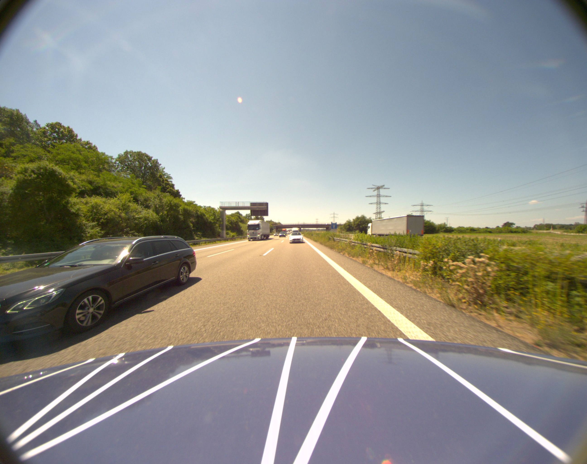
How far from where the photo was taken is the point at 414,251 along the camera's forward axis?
292 inches

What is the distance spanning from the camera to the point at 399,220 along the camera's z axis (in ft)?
107

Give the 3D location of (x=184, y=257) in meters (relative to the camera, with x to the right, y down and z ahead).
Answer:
(-3.46, 0.73, 6.48)

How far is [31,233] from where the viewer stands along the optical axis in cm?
1401

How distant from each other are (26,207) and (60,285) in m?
17.1

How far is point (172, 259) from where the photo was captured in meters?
5.78

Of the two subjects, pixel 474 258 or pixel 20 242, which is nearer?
pixel 474 258

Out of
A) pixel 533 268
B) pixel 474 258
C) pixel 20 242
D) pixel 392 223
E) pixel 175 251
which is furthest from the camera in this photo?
pixel 392 223

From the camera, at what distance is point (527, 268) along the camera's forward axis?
3855 mm

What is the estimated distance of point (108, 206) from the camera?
20.1m

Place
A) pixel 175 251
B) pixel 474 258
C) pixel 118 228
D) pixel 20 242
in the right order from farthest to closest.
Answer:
pixel 118 228 → pixel 20 242 → pixel 175 251 → pixel 474 258

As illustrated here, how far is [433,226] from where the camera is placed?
2771cm

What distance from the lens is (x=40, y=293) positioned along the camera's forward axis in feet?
10.3

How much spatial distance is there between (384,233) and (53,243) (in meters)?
41.0

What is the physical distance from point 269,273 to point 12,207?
17.6 meters

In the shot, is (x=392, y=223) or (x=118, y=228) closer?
(x=118, y=228)

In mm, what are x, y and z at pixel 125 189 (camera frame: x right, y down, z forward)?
(-22044, -5774, 26828)

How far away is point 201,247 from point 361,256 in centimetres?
1947

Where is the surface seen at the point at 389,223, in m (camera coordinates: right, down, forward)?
(16.49, -1.78, 35.81)

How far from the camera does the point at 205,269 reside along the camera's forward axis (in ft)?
31.4

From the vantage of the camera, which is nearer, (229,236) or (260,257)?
(260,257)

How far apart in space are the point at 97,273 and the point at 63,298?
0.91 meters

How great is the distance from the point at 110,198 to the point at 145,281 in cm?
3002
